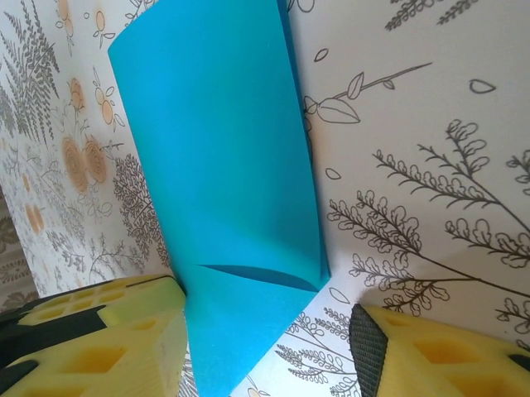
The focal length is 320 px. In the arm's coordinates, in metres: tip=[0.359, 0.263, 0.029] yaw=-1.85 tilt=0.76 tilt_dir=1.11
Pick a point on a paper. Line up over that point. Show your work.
Paper: at (216, 150)
Spot straight below the gripper: (303, 298)
Gap right in the picture ≈ -0.035 m
Gap up in the picture ≈ 0.045 m
Picture right, in the arm's axes = (cos(yaw), sin(yaw)) = (cos(-1.85), sin(-1.85)) = (-0.276, -0.961)
Picture up, in the arm's axes = (-sin(yaw), cos(yaw)) = (0.961, -0.276)
Move = gap right × picture right + gap up × picture up = -0.035 × (-0.276, -0.961) + 0.045 × (0.961, -0.276) = (0.053, 0.021) m
Goal = tip + move = (0.359, 0.263) + (0.053, 0.021) = (0.412, 0.284) m
Length of the move = √(0.053² + 0.021²) = 0.057 m
Lined up to begin with (within 0.02 m)? 0.057 ≥ 0.02, so no
